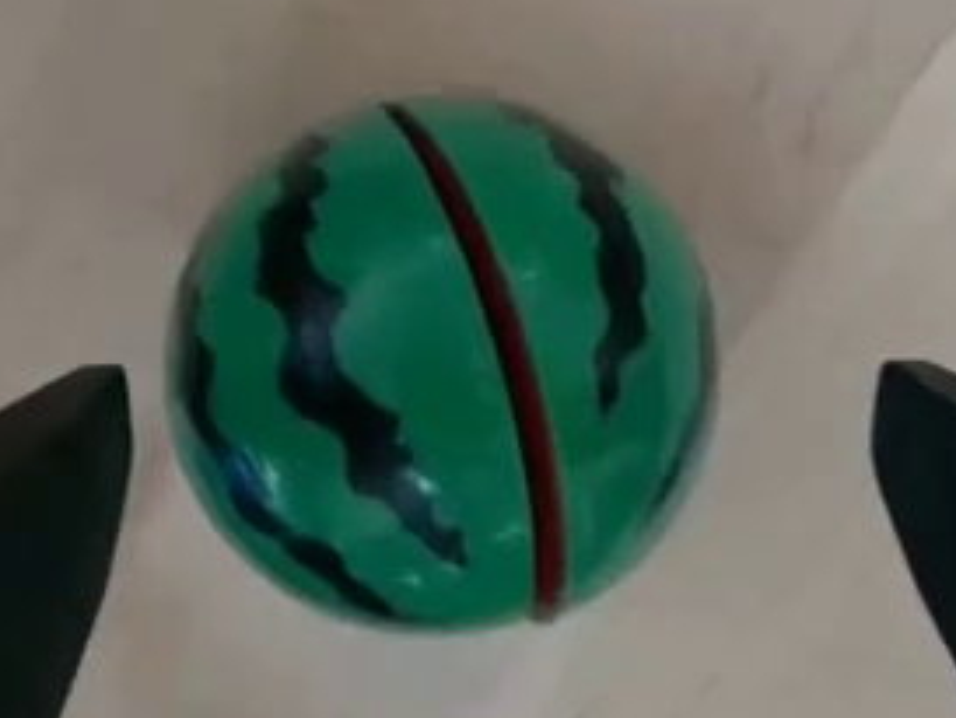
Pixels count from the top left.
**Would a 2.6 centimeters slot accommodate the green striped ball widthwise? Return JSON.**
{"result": false}

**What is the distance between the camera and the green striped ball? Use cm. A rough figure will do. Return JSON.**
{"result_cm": 10}

